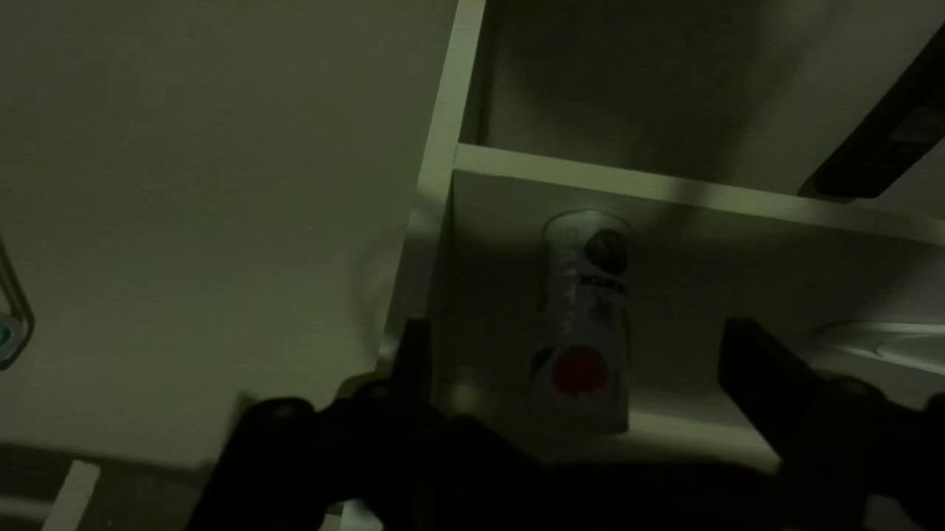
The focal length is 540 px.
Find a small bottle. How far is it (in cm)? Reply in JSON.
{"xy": [587, 310], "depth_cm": 22.2}
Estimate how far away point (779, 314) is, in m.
0.311
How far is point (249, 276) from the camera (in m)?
0.604
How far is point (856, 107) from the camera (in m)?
0.405
